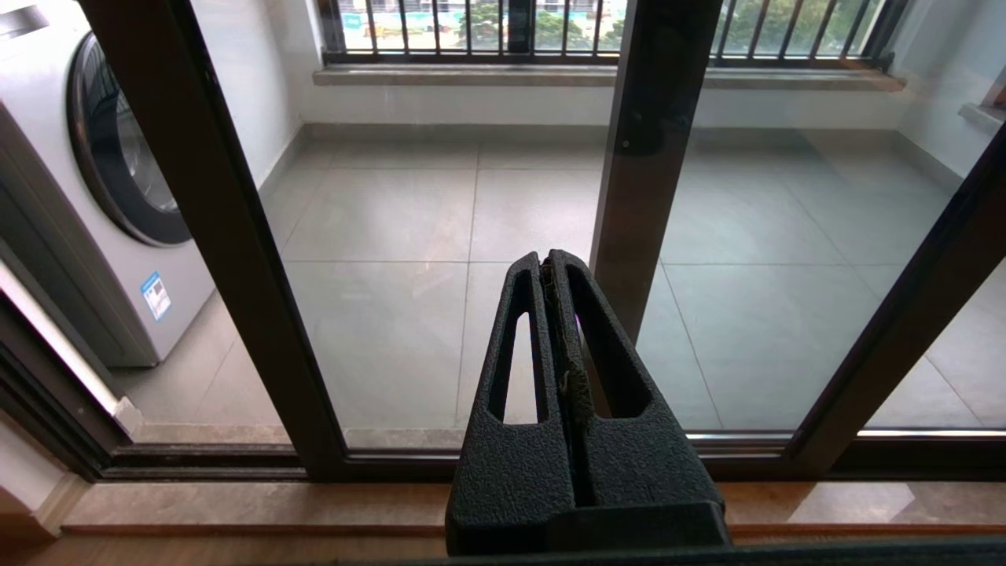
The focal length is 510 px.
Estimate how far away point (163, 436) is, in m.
1.00
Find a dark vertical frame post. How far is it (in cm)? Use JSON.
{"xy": [669, 26], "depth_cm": 43.3}
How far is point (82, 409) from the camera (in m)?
0.90
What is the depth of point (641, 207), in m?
0.56
